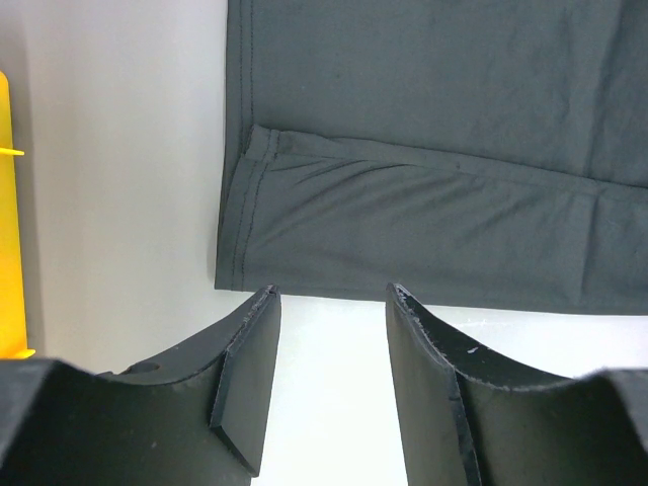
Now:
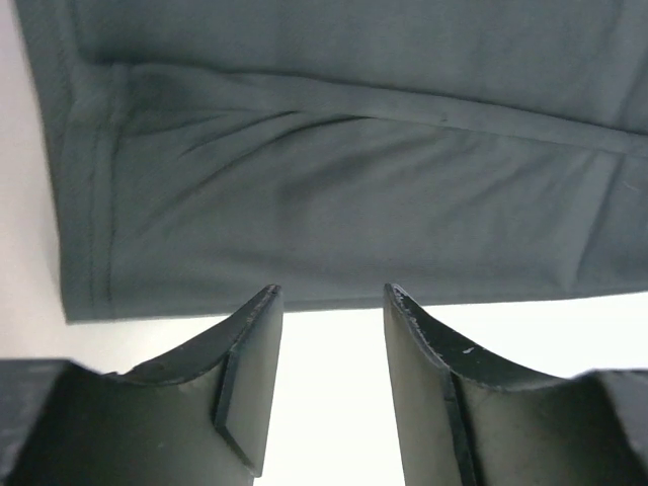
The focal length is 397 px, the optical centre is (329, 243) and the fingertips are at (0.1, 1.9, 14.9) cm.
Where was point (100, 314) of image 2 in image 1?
[235, 283]
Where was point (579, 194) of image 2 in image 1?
[569, 225]
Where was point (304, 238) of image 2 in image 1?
[367, 244]
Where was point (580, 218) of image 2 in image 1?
[574, 243]
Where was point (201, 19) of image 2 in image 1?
[318, 108]
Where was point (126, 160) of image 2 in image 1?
[265, 185]
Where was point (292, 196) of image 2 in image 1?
[360, 215]
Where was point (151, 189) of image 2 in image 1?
[276, 204]
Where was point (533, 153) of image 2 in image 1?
[525, 192]
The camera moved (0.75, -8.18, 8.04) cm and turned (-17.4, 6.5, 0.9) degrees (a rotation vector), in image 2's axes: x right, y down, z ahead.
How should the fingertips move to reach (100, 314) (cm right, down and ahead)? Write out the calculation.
Match in image 1: (235, 283)
Lens distortion: small
Without the rotation = (235, 283) rotated by (17.4, -6.5, -0.9) degrees = (183, 162)
Shift in y = 162 - 314 = -152 px
Pixels from centre = 162 - 243 = -81 px
Depth = (focal length * move down - pixels from centre * move ahead) / shift = (397 * (-8.18) - (-81) * 8.04) / (-152) = (-3247.46 - (-651.24)) / (-152) = -2596.22 / (-152) = 17.1 cm
Right of the camera = (x - centre x) * depth / focal length = (100 - 329) * 17.1 / 397 = -9.9 cm
Down from the camera = (y - centre y) * depth / focal length = (314 - 243) * 17.1 / 397 = 3.1 cm
Offset = (right, down, depth) - fingertips = (-9.9, 3.1, 17.1) - (0.1, 1.9, 14.9) = (-10.0, 1.2, 2.2) cm
Between the fingers? no
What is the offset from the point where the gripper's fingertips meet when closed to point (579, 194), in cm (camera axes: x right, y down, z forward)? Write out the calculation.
Match in image 1: (569, 225)
Lens distortion: small
Without the rotation = (569, 225) rotated by (17.4, -6.5, -0.9) degrees = (522, 100)
Shift in y = 100 - 194 = -94 px
Pixels from centre = 100 - 243 = -143 px
Depth = (focal length * move down - pixels from centre * move ahead) / shift = (397 * (-8.18) - (-143) * 8.04) / (-94) = (-3247.46 - (-1149.72)) / (-94) = -2097.74 / (-94) = 22.3 cm
Right of the camera: about 14.3 cm
Down from the camera: about -2.8 cm
Offset = (right, down, depth) - fingertips = (14.3, -2.8, 22.3) - (0.1, 1.9, 14.9) = (14.2, -4.7, 7.4) cm
Between the fingers? no
